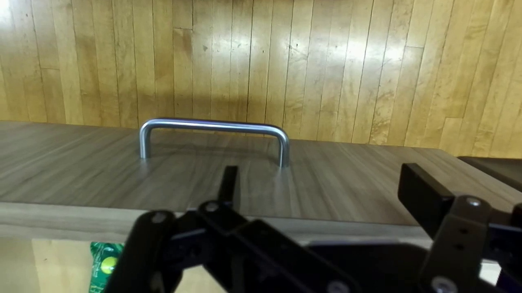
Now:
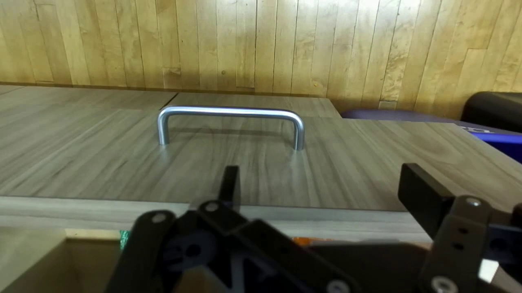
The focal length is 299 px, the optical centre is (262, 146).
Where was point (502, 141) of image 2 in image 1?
hidden
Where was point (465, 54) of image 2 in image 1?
[443, 122]
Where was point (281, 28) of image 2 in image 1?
[271, 95]
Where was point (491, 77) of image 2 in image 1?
[469, 144]
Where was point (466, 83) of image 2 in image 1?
[446, 148]
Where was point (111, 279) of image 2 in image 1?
on the gripper
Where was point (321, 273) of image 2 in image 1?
on the gripper
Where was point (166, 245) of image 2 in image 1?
on the gripper
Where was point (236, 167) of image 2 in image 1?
on the gripper
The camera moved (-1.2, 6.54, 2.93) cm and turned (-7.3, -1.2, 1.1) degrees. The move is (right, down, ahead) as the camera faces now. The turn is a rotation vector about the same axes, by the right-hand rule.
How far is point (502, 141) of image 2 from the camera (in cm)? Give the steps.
In image 1: hidden, so can't triangulate
Estimated depth ≈ 48.7 cm
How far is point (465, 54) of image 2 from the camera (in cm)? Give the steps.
In image 1: (443, 122)
Lens distortion: small
With the camera's turn undone = (443, 122) rotated by (7.3, 1.2, -1.1) degrees = (454, 79)
Shift in y = 79 − 54 = 25 px
Pixels from centre = 79 − 146 = -67 px
Depth = (focal length × move down − pixels from centre × move ahead) / shift = (299 × 6.54 − (-67) × 2.93) / 25 = (1955.46 − (-196.31)) / 25 = 2151.77 / 25 = 86.1 cm
